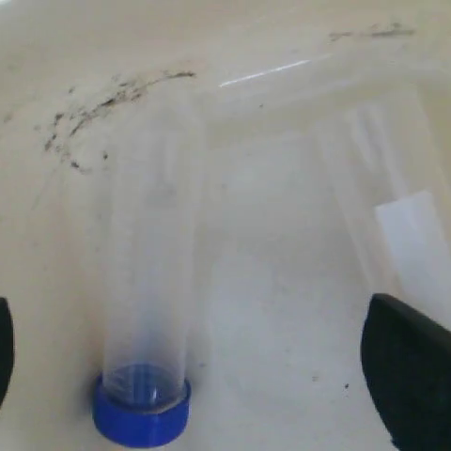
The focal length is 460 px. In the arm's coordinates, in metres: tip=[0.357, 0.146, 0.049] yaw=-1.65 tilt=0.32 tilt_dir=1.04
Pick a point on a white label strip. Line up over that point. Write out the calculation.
White label strip: pixel (417, 244)
Spot straight below the gripper: (221, 274)
Error right in the image ~ 0.061 m
Error up in the image ~ 0.016 m
Image right, in the arm's axes = (cos(yaw), sin(yaw)) = (cos(-1.65), sin(-1.65)) = (-0.079, -0.997)
Image up, in the arm's axes = (-sin(yaw), cos(yaw)) = (0.997, -0.079)
Move = error right * image right + error up * image up = 0.061 * (-0.079, -0.997) + 0.016 * (0.997, -0.079) = (0.011, -0.062) m
Goal = tip + move = (0.357, 0.146) + (0.011, -0.062) = (0.368, 0.084) m
Distance to move = sqrt(0.011**2 + (-0.062)**2) = 0.063 m
Already lined up (within 0.02 m)? 0.063 >= 0.02, so no
